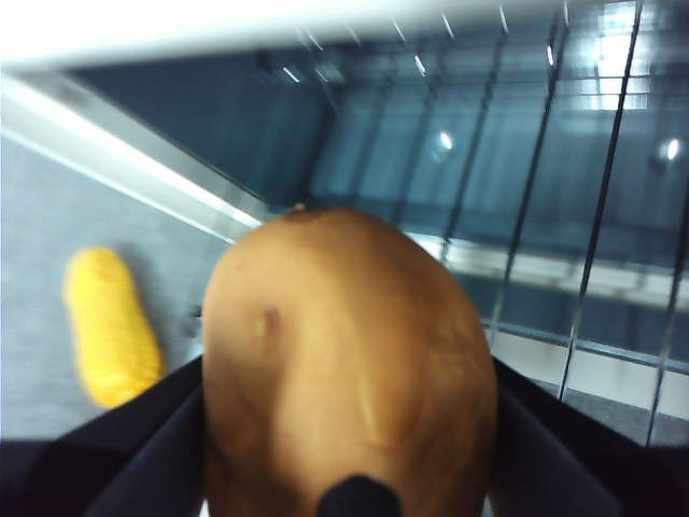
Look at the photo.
What's farther from the viewpoint: the potato at (351, 376) or point (67, 307)? Point (67, 307) sits farther back.
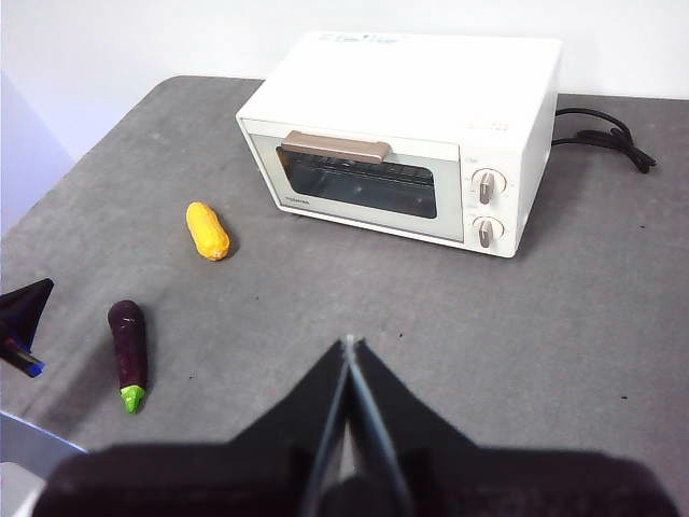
What's farther from the viewpoint: point (87, 51) or point (379, 402)? Point (87, 51) sits farther back.
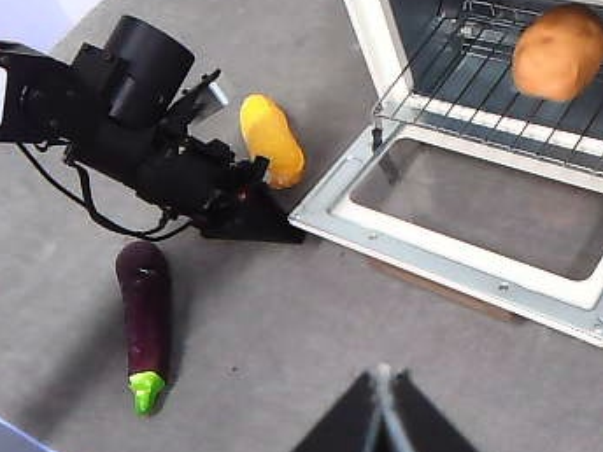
What's farther from the viewpoint: the potato at (563, 53) or the purple eggplant at (144, 319)? The purple eggplant sits farther back.
